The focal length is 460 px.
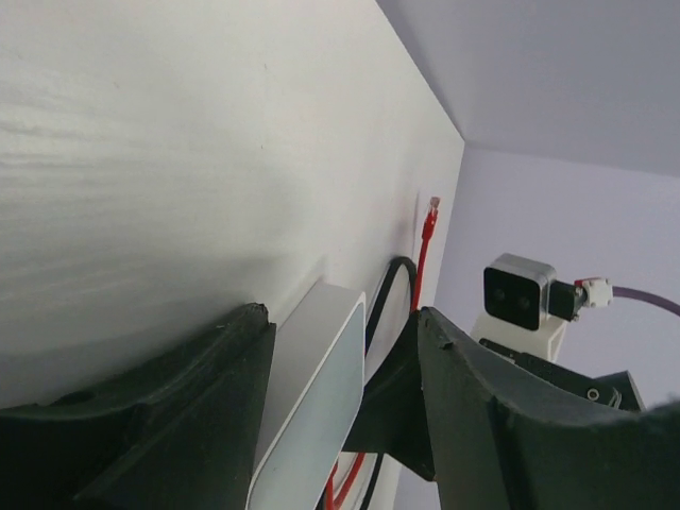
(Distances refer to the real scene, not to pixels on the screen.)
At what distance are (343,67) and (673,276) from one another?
2.377 ft

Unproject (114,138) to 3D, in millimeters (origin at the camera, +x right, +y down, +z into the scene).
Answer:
(-38, -20, 79)

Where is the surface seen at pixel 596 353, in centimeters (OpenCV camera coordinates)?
(41.7, 16.0, 72.6)

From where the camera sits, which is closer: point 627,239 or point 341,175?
point 341,175

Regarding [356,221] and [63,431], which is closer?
[63,431]

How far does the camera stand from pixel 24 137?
6.5cm

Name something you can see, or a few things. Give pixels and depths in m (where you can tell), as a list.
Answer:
- loose red plug [431,207]
- switch [318,404]: 0.157 m

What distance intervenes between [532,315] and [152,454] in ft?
0.904

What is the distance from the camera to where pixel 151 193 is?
0.090 meters

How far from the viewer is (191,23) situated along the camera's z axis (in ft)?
0.295

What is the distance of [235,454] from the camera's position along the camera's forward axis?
112 millimetres

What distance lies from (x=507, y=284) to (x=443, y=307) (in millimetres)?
508

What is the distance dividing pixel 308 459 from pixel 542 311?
0.653ft

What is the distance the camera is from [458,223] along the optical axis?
0.775 meters

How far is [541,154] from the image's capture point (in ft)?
2.245

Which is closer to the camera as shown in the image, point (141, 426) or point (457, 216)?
point (141, 426)

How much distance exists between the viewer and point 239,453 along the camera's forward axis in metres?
0.114

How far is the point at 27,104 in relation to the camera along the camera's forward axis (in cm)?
6.4
